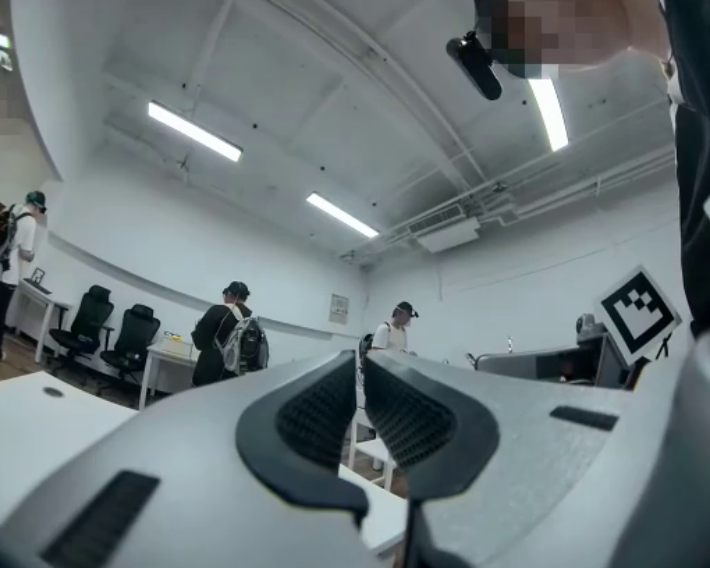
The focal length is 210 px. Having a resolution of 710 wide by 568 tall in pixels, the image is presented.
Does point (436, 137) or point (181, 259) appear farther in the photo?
point (181, 259)

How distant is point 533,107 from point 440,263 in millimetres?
2636

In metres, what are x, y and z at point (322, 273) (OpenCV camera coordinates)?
(-0.626, -0.194, 3.979)

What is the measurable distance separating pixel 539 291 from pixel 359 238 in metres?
3.053

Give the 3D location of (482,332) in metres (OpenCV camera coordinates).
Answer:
(1.781, 0.721, 2.695)

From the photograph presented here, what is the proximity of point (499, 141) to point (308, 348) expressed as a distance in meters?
4.242

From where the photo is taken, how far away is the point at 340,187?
2875 mm

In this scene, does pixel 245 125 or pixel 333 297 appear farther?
pixel 333 297

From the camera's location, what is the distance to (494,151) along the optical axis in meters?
2.053

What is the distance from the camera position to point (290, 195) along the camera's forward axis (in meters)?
3.020

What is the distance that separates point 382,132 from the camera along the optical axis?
2.038m

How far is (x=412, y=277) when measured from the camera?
3794 mm

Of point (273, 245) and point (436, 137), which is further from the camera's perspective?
point (273, 245)

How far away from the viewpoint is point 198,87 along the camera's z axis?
47.60 inches

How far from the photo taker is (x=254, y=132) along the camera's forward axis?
2.027 m

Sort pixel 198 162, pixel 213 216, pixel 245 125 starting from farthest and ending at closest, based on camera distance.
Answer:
pixel 213 216, pixel 198 162, pixel 245 125

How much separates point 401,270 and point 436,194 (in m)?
1.641

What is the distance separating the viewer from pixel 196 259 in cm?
258.4

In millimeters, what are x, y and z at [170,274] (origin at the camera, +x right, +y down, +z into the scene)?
(-2495, -41, 2329)

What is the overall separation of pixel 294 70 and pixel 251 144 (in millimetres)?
1120

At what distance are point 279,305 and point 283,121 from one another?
2662 mm

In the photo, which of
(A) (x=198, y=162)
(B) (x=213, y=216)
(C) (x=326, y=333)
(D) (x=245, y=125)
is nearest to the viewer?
(D) (x=245, y=125)

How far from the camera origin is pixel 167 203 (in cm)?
230.6
